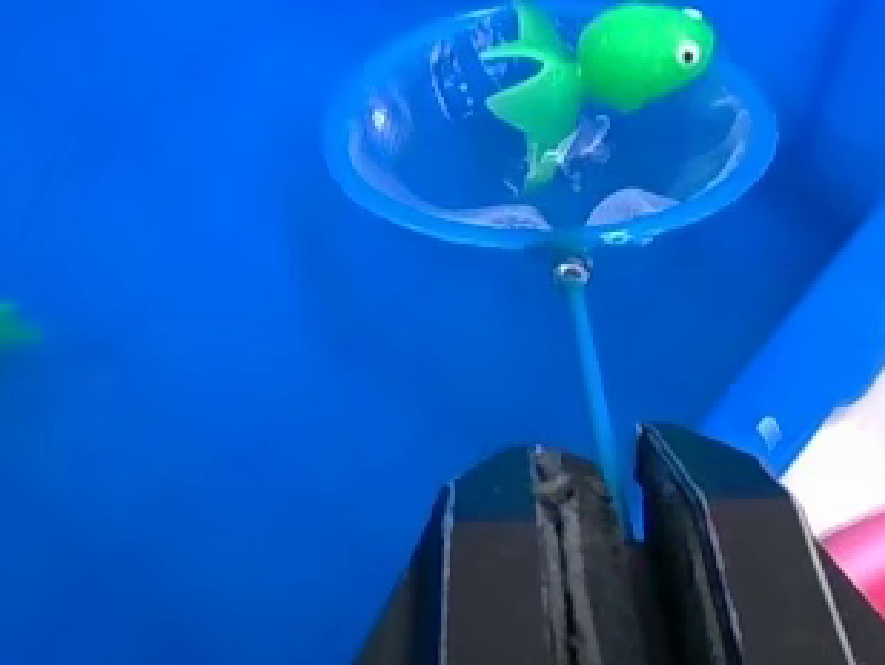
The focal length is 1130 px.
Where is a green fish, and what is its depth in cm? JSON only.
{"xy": [640, 50], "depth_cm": 18.1}
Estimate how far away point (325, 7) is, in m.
0.246
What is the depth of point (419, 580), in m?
0.071
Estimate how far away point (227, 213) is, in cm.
21.9
